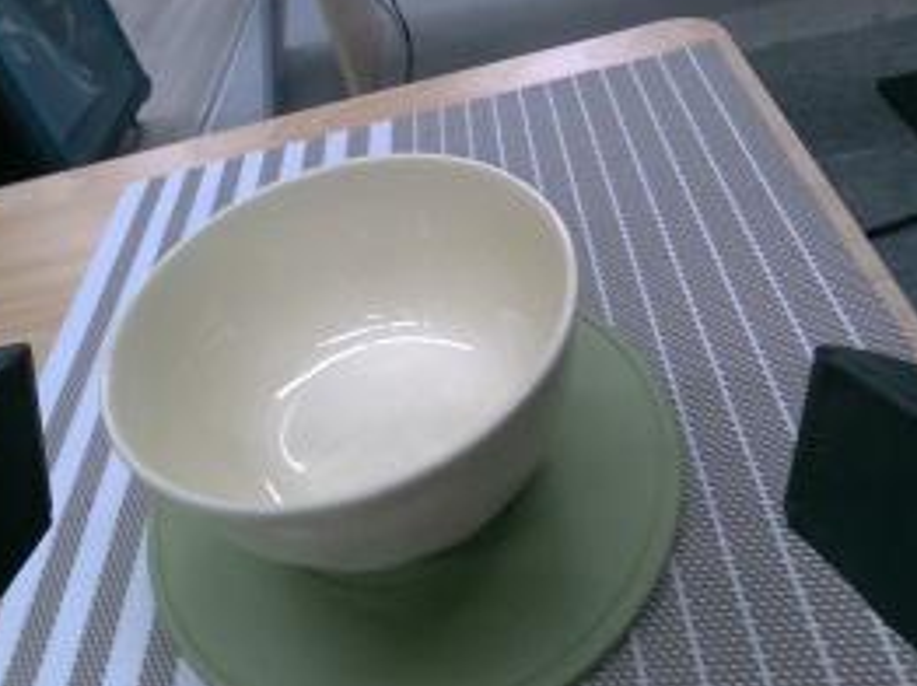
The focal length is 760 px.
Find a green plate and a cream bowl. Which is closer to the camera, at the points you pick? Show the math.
Green plate: pixel (428, 649), depth ≈ 18.7 cm
Cream bowl: pixel (334, 358), depth ≈ 24.9 cm
Depths: 18.7 < 24.9
Closer to the camera: green plate
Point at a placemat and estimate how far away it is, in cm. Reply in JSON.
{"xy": [722, 278], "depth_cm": 24.6}
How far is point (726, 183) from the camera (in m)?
0.275
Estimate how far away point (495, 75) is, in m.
0.380
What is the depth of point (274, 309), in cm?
24.1
